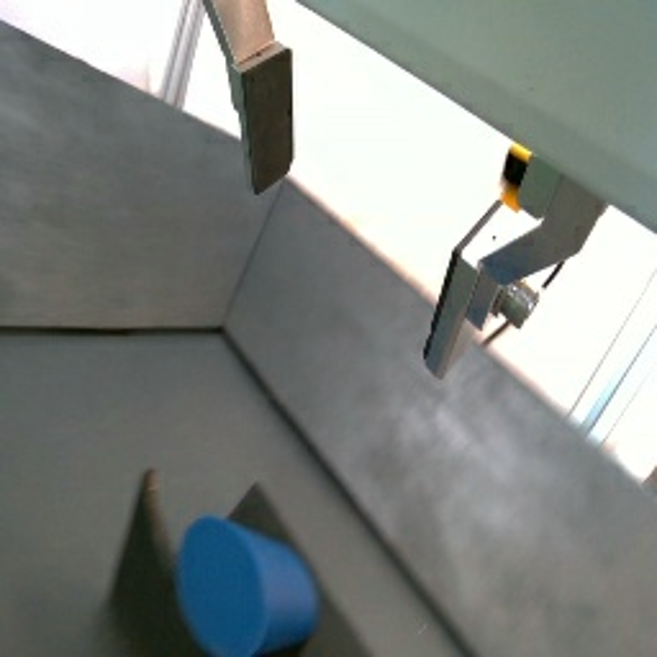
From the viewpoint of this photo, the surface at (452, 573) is 356 mm away.
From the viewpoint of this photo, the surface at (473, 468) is 394 mm away.
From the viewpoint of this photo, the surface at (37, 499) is 252 mm away.
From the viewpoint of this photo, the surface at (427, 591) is 352 mm away.
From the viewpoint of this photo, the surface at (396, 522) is 380 mm away.
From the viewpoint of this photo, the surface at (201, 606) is 178 mm away.
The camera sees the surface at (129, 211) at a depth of 423 mm.
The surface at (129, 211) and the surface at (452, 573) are 416 mm apart.
